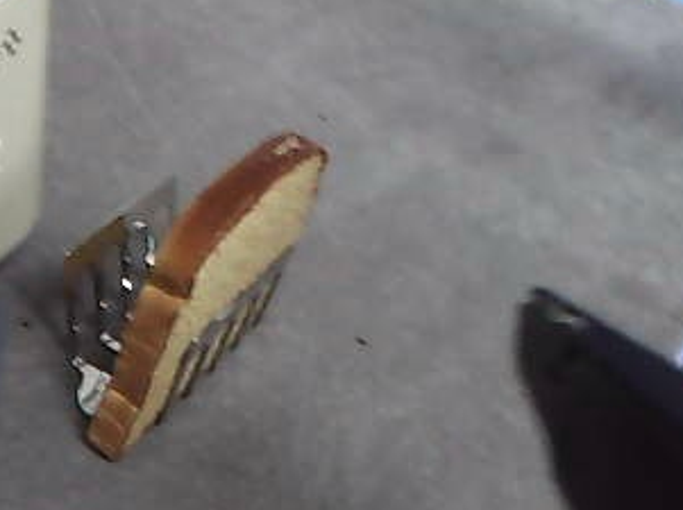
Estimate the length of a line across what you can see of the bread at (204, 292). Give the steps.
True size ~ 15.4 cm
Edge pixels: (126, 450), (284, 134)
Size in the image = sqrt((284 - 126)**2 + (450 - 134)**2) = 353 px
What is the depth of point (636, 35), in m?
0.815
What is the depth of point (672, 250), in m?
0.612
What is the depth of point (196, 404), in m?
0.470
